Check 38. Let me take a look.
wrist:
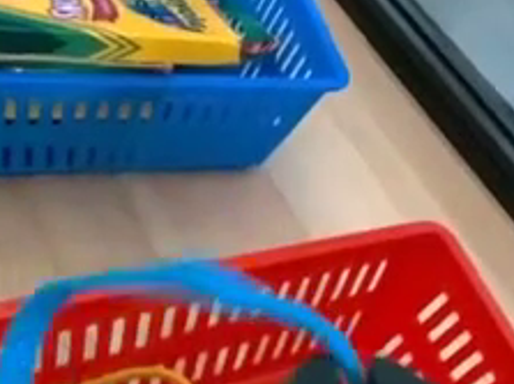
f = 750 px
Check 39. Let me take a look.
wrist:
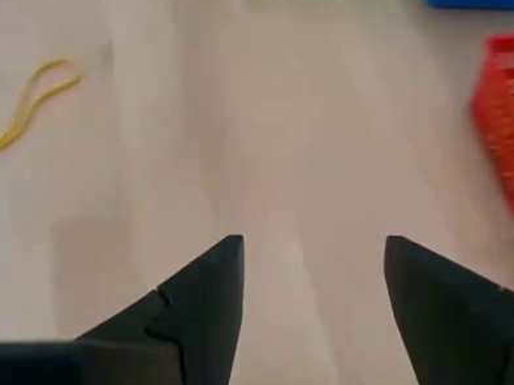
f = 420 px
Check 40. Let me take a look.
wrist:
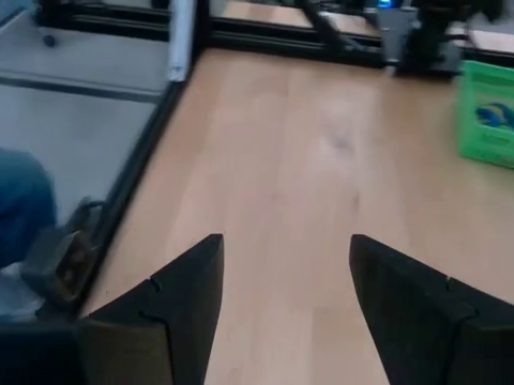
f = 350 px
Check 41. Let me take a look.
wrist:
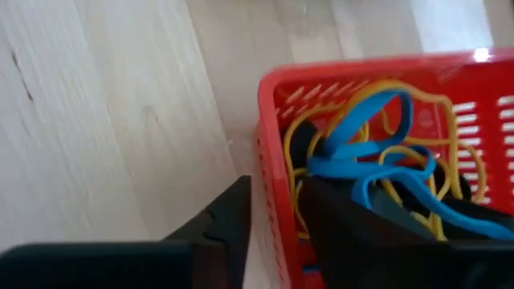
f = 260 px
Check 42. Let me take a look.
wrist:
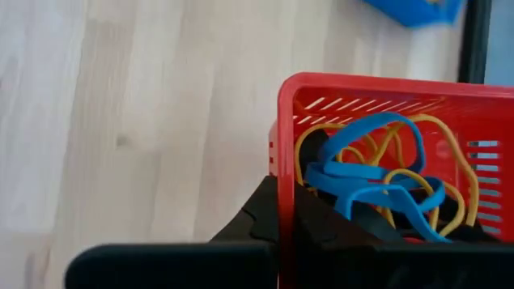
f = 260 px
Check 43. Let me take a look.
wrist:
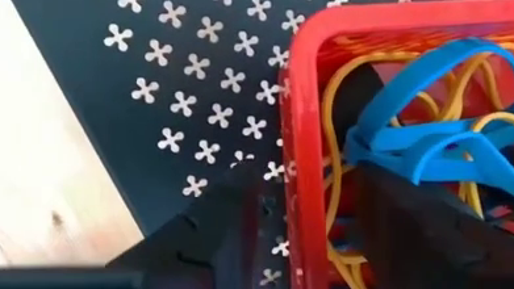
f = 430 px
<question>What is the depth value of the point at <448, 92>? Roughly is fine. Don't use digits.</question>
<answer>Thirteen centimetres</answer>
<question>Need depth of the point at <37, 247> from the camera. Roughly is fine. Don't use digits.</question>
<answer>Twenty-seven centimetres</answer>
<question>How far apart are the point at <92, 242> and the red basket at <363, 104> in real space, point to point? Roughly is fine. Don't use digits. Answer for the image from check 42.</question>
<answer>Thirty centimetres</answer>
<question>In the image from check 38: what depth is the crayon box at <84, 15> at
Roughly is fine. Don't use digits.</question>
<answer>Twenty-seven centimetres</answer>
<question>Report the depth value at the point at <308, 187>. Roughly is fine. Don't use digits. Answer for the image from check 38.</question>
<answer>Thirty-one centimetres</answer>
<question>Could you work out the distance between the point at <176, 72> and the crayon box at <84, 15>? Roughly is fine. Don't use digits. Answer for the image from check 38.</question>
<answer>Four centimetres</answer>
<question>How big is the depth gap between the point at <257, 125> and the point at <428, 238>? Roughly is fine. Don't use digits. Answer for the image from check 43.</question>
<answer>Six centimetres</answer>
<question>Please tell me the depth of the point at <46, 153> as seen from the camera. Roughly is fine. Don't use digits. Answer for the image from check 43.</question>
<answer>Twenty-six centimetres</answer>
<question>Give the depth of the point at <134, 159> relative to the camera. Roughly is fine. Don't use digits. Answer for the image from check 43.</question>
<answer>Twelve centimetres</answer>
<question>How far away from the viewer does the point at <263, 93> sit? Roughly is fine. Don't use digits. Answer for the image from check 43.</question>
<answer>Thirteen centimetres</answer>
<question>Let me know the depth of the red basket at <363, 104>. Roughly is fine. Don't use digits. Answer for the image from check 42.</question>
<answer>Eleven centimetres</answer>
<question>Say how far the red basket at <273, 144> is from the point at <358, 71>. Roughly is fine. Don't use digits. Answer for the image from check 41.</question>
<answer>Four centimetres</answer>
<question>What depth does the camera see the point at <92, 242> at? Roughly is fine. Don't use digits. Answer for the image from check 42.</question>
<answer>Twenty-eight centimetres</answer>
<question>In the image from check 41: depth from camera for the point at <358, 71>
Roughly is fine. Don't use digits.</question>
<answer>Eight centimetres</answer>
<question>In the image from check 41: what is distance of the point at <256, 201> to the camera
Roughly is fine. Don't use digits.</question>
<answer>Thirteen centimetres</answer>
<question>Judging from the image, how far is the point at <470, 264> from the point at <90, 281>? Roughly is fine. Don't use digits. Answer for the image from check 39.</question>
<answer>Twenty-two centimetres</answer>
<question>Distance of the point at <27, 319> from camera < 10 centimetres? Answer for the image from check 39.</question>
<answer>No</answer>
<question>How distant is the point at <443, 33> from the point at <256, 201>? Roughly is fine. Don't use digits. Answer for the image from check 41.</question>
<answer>Seventeen centimetres</answer>
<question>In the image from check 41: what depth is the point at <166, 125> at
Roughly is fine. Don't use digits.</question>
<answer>Twelve centimetres</answer>
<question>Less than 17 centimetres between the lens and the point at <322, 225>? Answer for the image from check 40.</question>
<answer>No</answer>
